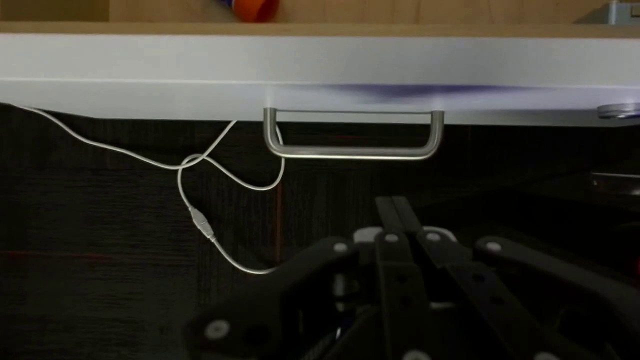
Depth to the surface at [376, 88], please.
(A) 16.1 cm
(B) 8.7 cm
A
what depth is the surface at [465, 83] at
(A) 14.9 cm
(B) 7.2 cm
A
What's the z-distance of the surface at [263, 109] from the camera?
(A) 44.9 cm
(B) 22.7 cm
B
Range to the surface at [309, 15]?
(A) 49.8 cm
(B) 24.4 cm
B
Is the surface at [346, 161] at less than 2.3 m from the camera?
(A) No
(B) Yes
B
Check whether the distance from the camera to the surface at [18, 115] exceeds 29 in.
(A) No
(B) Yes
B
